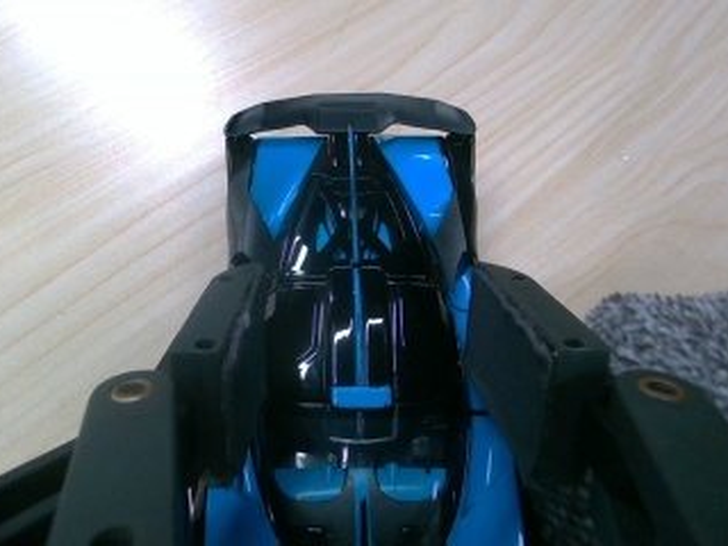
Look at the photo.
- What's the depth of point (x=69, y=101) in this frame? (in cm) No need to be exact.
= 18
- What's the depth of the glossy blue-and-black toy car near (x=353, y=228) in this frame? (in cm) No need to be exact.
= 10
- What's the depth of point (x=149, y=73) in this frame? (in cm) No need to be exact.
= 19
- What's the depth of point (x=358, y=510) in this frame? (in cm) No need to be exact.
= 8
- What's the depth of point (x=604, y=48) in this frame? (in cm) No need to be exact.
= 21
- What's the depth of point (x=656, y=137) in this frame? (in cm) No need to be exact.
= 19
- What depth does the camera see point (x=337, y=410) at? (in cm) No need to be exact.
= 9
